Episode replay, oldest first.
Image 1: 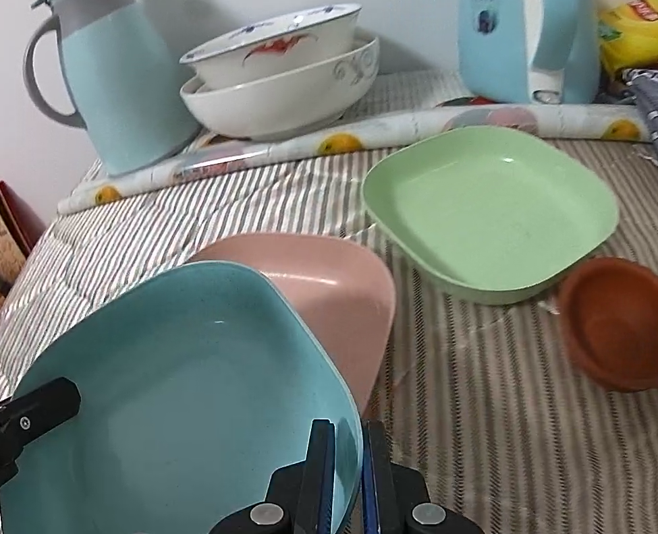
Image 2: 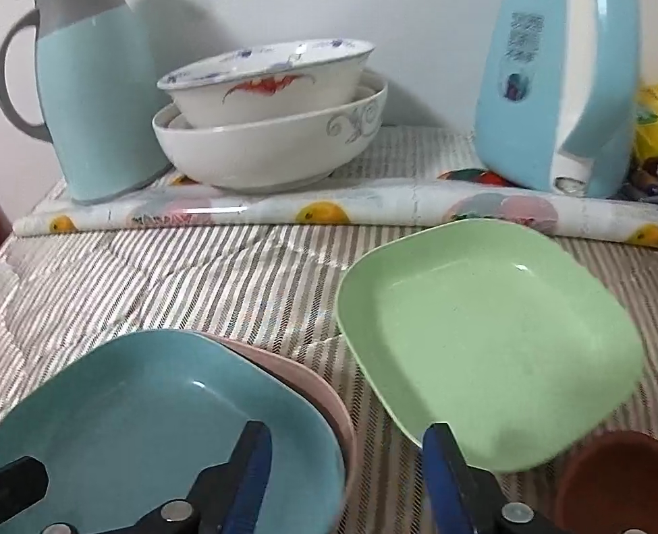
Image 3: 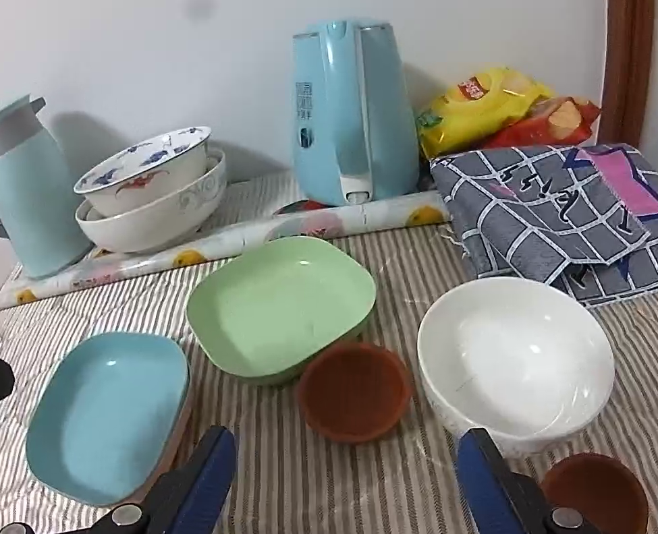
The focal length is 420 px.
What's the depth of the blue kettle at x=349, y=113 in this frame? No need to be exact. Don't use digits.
three hundred forty-six millimetres
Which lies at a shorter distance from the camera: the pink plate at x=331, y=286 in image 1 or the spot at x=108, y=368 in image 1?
the spot at x=108, y=368 in image 1
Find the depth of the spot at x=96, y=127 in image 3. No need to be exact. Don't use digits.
five hundred seventeen millimetres
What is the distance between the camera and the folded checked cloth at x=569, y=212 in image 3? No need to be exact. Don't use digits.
three hundred fifty-three millimetres
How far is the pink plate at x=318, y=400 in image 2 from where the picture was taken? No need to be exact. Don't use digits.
one hundred sixty-seven millimetres
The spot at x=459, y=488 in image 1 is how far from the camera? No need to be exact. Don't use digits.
one hundred fifty-four millimetres
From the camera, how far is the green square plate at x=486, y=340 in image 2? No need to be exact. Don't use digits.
two hundred fourteen millimetres
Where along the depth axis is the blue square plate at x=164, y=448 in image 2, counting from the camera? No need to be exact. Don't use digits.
one hundred seventy-one millimetres
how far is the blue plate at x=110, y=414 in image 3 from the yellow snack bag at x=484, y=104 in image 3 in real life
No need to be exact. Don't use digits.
five hundred eight millimetres
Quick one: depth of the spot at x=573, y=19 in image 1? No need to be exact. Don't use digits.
two hundred twenty-five millimetres
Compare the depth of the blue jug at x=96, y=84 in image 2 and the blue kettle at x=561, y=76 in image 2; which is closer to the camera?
the blue kettle
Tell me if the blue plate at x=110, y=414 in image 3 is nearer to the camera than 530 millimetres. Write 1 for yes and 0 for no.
1
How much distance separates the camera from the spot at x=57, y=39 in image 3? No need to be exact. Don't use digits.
four hundred thirty millimetres
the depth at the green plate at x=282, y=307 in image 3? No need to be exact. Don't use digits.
three hundred sixty-four millimetres
